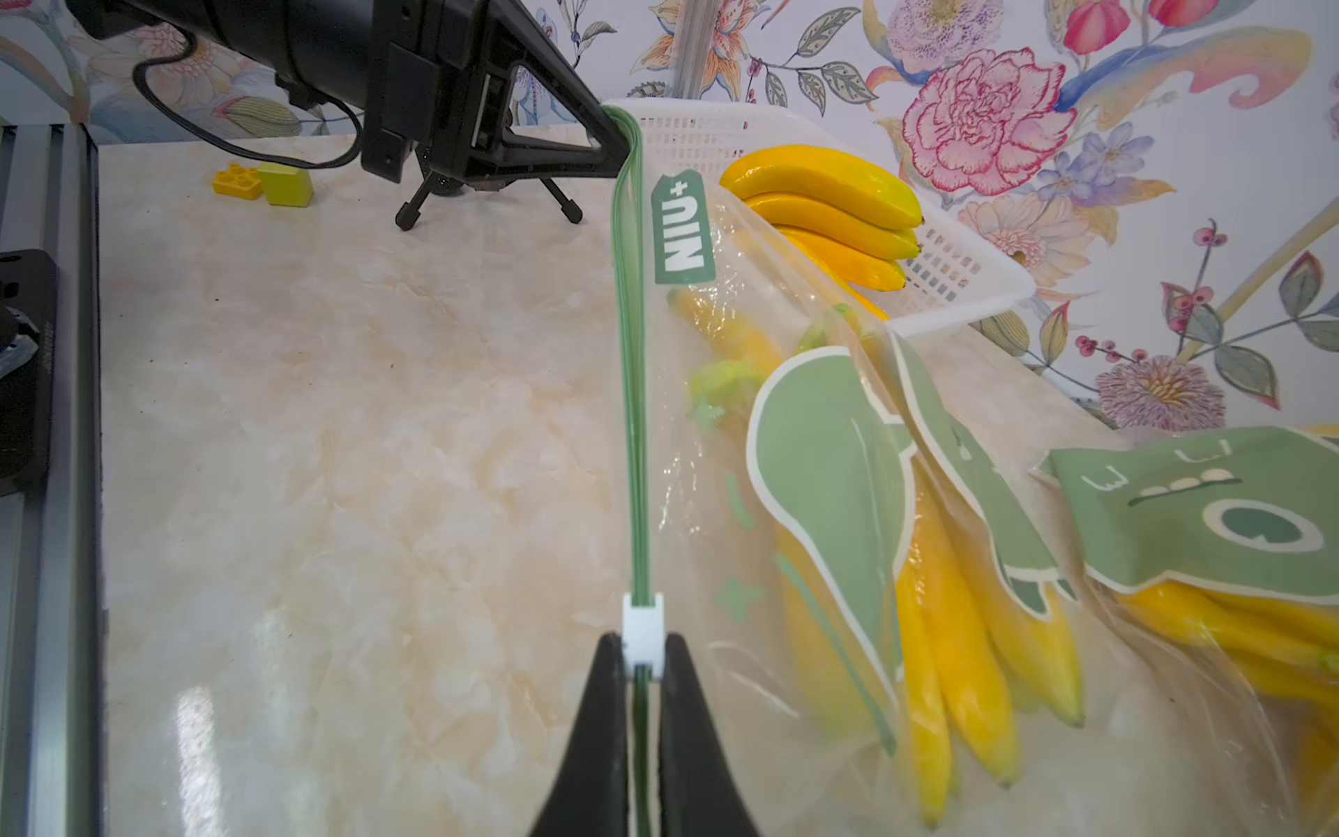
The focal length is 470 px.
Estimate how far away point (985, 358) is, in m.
0.497
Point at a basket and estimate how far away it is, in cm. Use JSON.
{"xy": [964, 283], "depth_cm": 42.0}
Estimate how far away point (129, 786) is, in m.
0.182
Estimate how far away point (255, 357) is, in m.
0.319
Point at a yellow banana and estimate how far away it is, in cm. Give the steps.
Position in the image: (830, 176)
Edge pixels: (733, 163), (917, 200)
Apparent size = √((917 - 733)² + (200 - 163)²) = 188 px
Real size ≈ 16.4 cm
Depth = focal length × real size / apparent size = 470 × 16.4 / 188 = 41.0 cm
